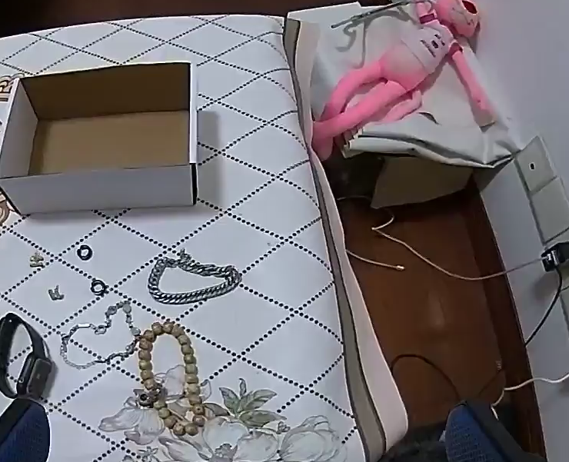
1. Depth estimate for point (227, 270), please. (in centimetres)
41.6 centimetres.
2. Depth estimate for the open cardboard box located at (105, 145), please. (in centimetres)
45.3 centimetres.
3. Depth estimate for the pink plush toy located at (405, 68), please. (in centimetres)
87.2 centimetres.
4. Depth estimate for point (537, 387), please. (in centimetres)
78.1 centimetres.
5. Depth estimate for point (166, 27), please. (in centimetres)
54.1 centimetres.
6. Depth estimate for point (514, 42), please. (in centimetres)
75.0 centimetres.
